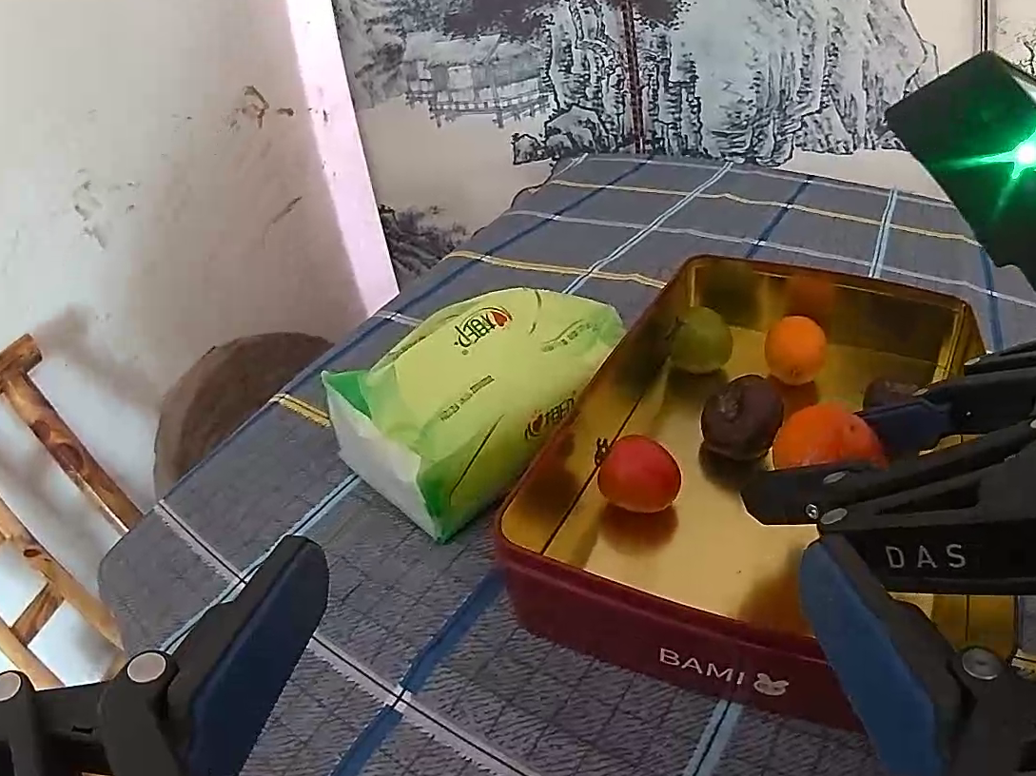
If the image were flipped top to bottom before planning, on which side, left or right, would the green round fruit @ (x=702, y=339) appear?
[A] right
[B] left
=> A
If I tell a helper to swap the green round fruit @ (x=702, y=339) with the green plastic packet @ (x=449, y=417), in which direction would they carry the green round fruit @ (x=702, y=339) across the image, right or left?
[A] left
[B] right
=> A
